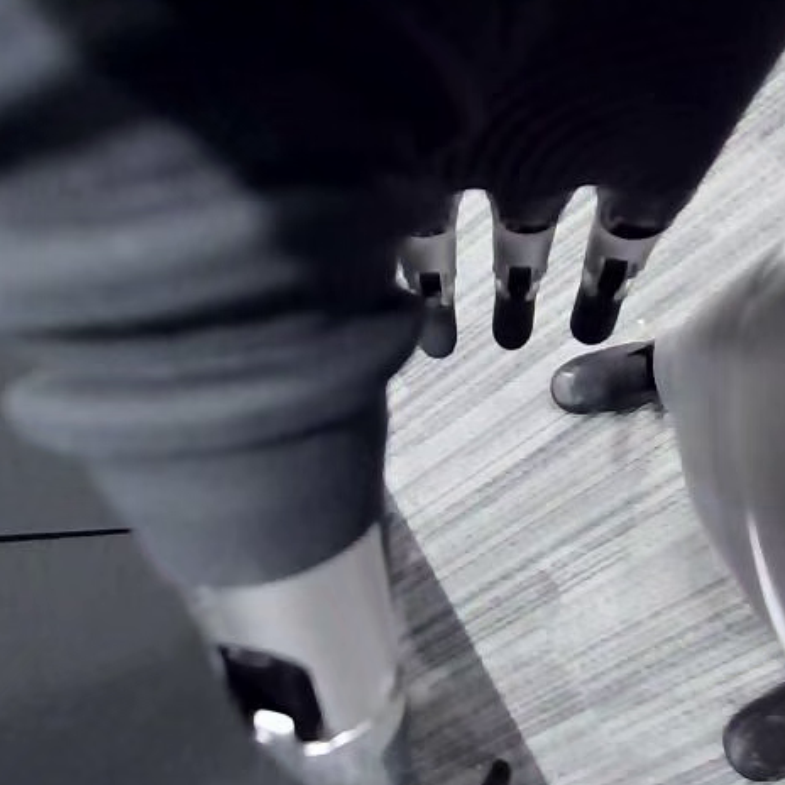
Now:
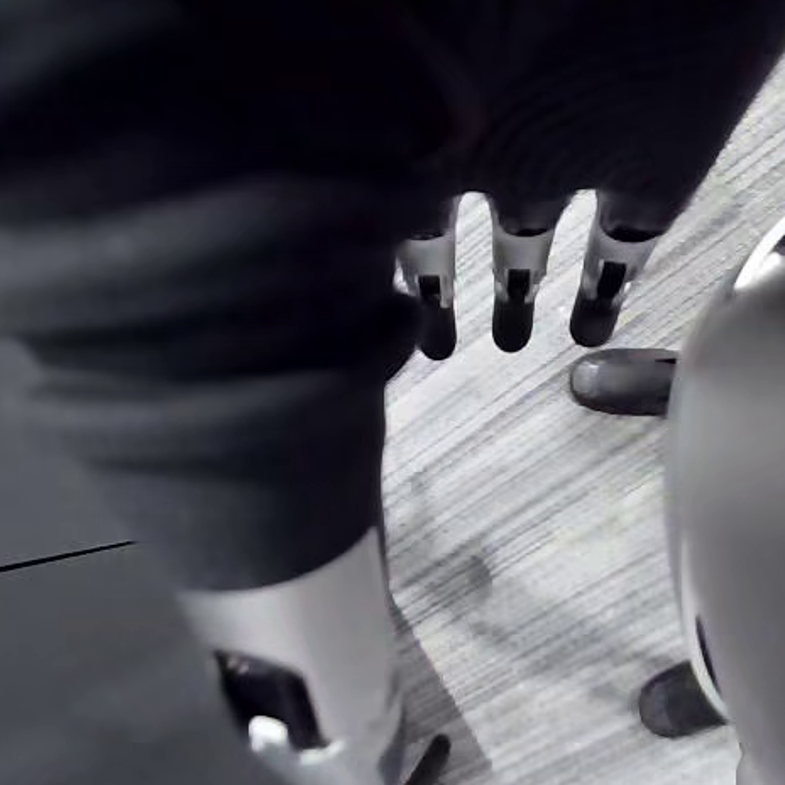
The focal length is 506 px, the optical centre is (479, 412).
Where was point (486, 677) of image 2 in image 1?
[551, 701]
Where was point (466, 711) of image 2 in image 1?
[529, 736]
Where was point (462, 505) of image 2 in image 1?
[531, 516]
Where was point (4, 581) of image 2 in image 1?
[109, 542]
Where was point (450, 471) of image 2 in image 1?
[519, 481]
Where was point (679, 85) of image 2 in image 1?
on the gripper
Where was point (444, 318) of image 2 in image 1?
on the gripper
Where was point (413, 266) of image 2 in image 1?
on the gripper
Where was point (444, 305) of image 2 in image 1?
on the gripper
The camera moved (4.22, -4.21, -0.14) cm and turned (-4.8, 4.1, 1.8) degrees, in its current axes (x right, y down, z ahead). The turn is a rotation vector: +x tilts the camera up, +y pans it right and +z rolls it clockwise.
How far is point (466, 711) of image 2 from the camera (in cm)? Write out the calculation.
In image 1: (529, 736)
Lens distortion: small
Without the rotation = (529, 736) rotated by (4.8, -4.1, -1.8) degrees = (500, 677)
Shift in x = 500 - 466 = 34 px
Pixels from centre = 500 - 479 = 21 px
Depth = (focal length * move right - pixels from centre * move ahead) / shift = (506 * 4.22 - 21 * (-0.14)) / 34 = (2135.32 - (-2.94)) / 34 = 2138.26 / 34 = 62.9 cm
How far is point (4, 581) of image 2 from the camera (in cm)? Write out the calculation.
In image 1: (109, 542)
Lens distortion: too large to triangulate
Depth: about 31.6 cm
